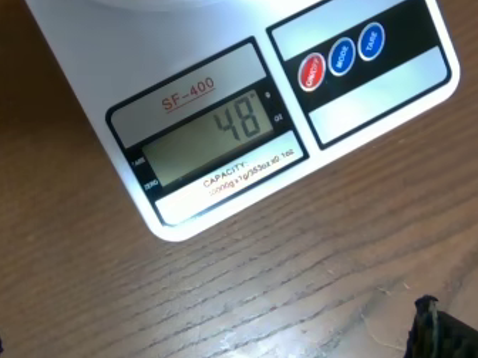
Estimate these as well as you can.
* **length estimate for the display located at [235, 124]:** 5.1 cm
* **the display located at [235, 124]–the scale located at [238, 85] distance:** 1.6 cm
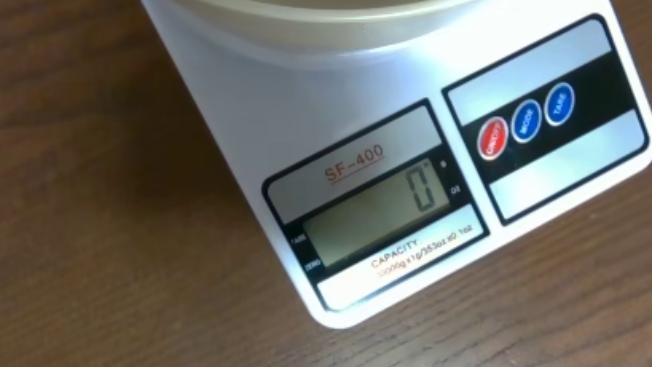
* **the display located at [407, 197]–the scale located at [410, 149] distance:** 1.7 cm
